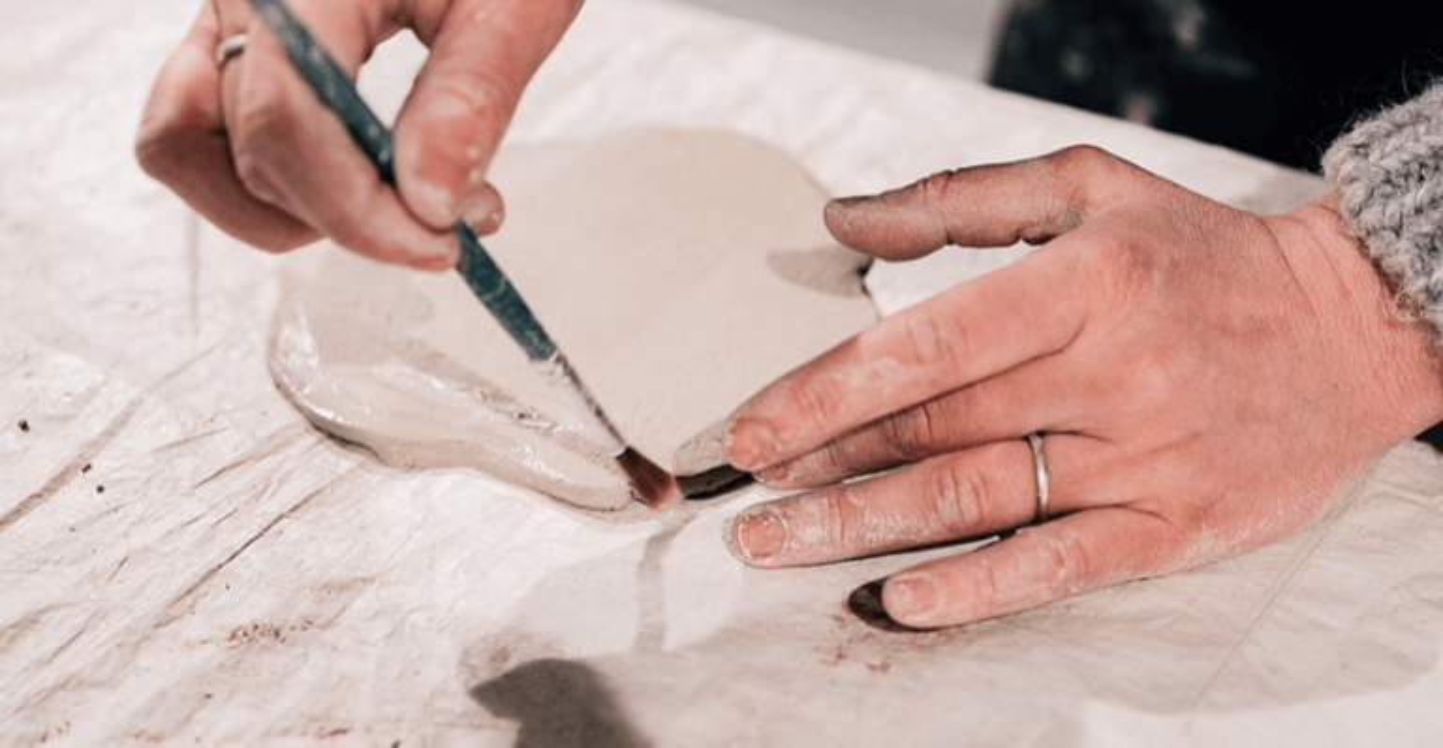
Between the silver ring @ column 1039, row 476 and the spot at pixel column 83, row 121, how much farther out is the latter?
Approx. 11.2cm.
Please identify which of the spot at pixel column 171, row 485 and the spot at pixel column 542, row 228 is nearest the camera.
The spot at pixel column 171, row 485.
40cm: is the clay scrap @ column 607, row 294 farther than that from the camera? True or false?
False.
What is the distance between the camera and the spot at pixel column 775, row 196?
Approx. 33.1cm.
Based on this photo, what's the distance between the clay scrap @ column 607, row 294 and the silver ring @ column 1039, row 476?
Approx. 11.9cm.
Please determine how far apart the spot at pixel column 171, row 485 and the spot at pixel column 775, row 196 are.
Approx. 17.3cm.
